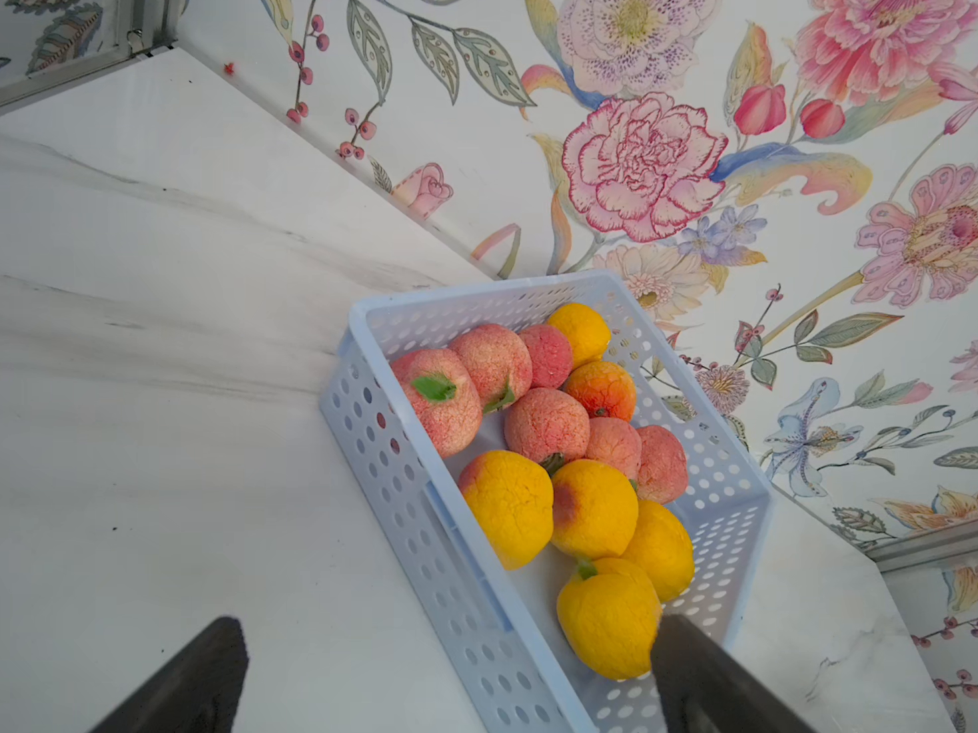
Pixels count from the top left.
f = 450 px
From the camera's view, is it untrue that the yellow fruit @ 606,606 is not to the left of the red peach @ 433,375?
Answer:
No
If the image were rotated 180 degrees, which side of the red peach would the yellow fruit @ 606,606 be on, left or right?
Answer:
Left
